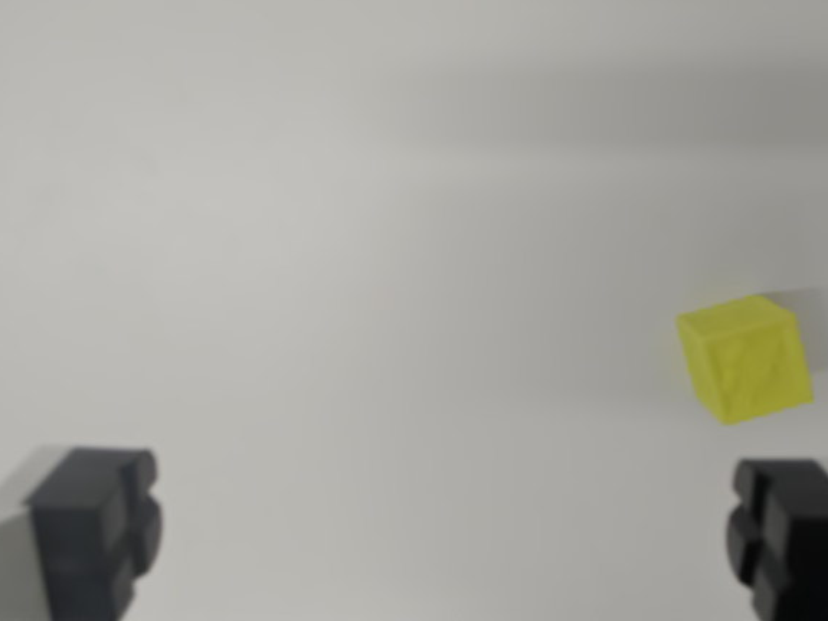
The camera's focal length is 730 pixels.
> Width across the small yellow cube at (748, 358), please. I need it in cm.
6.5 cm.
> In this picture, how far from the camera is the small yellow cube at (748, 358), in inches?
16.6 in.
